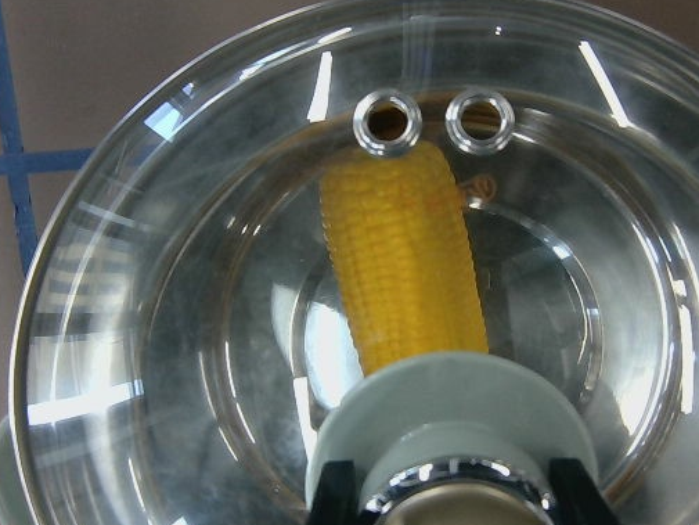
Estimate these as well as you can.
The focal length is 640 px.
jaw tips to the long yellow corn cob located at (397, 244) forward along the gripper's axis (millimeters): 66
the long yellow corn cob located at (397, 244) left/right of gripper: left
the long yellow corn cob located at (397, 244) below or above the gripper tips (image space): above
